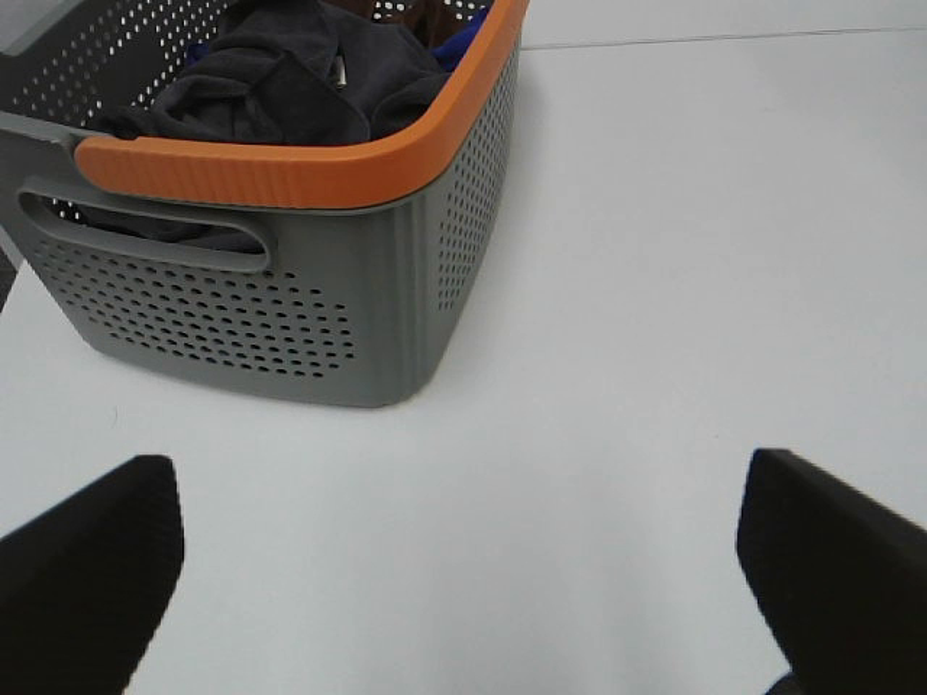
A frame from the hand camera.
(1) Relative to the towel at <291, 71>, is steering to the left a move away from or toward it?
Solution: toward
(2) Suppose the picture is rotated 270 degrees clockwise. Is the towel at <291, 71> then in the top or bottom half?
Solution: bottom
